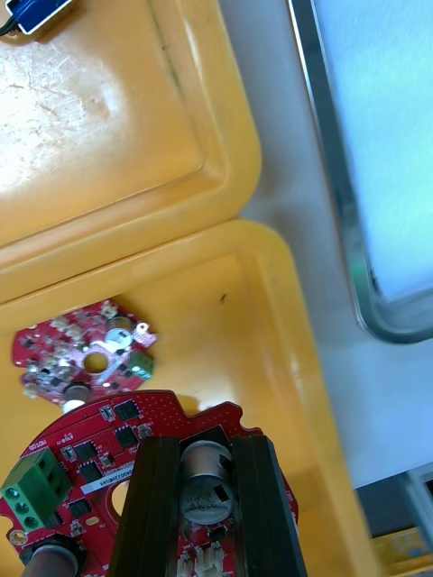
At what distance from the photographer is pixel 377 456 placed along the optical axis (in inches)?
12.03

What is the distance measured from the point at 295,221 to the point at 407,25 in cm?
12.1

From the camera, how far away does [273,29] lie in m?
0.191

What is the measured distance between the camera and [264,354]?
259 mm

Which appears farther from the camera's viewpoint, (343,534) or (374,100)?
(343,534)

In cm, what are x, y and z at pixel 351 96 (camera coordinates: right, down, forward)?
(8.3, -10.6, 20.3)

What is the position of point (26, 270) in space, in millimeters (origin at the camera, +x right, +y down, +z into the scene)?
(-82, -4, 159)

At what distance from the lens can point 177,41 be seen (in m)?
0.153

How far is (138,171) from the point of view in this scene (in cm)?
21.0

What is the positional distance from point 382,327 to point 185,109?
182 mm

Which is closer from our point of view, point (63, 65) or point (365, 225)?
point (63, 65)

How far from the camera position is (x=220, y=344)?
0.831 feet

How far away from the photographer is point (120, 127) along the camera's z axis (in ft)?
0.659

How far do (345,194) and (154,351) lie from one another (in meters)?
0.161

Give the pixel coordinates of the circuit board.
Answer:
[90,450]

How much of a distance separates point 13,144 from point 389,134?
22.0cm

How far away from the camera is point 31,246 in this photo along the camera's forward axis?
185 mm

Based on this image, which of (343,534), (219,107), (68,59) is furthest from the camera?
(343,534)
